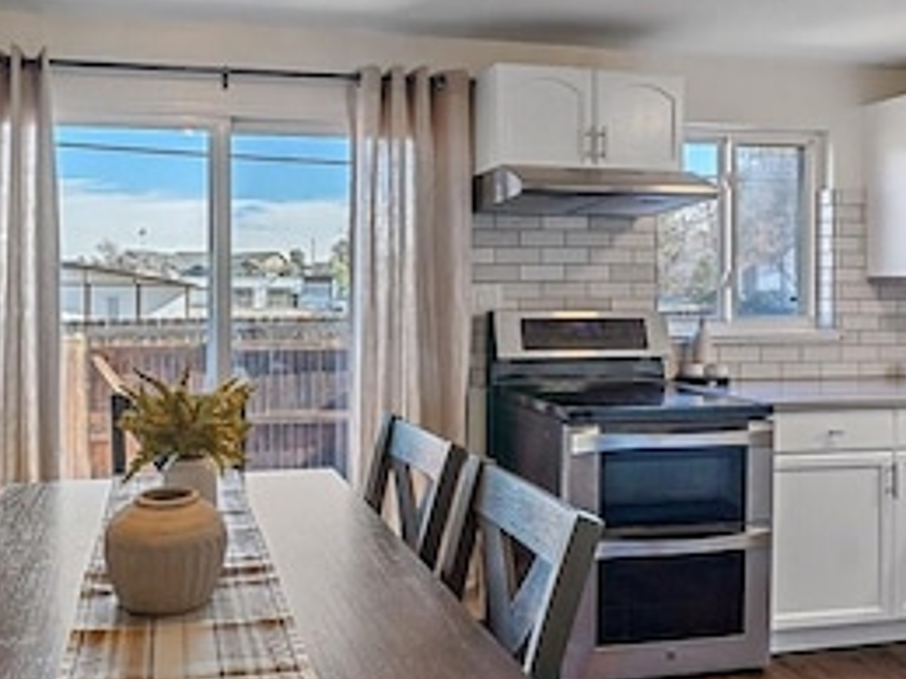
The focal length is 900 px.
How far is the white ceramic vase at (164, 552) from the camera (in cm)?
130.7
